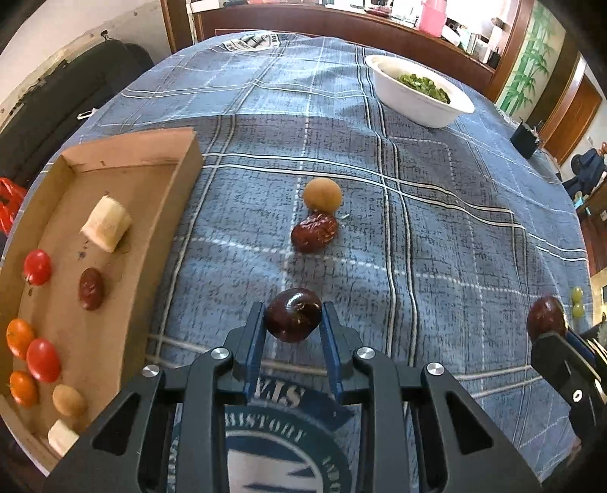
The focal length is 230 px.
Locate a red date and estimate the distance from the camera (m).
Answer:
(314, 236), 0.141 m

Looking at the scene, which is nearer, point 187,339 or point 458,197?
point 187,339

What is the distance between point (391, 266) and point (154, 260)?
0.15m

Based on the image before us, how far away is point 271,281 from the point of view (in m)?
0.14

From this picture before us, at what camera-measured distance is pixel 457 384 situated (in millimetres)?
54

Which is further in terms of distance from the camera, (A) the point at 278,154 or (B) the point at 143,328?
(A) the point at 278,154

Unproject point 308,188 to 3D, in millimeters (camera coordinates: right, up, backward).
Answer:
(11, 40, -154)

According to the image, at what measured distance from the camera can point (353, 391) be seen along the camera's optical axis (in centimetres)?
6.4

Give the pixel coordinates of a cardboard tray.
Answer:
(151, 227)

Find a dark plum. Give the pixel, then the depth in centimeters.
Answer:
(294, 322), 10.5 centimeters

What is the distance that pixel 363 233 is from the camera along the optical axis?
0.16 metres

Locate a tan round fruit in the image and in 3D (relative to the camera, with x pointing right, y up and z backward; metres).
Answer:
(323, 194), at (0.021, 0.036, -0.151)

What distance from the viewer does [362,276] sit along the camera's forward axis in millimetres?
143

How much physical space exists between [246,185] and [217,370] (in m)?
0.14

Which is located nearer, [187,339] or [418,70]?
[187,339]

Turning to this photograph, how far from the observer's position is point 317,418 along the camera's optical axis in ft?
0.35

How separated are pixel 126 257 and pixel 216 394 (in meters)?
0.13

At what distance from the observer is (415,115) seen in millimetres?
209

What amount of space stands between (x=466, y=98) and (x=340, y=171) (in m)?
0.24

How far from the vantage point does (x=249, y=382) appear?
7.1cm

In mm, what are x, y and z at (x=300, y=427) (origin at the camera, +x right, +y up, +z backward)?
(5, -100, -102)
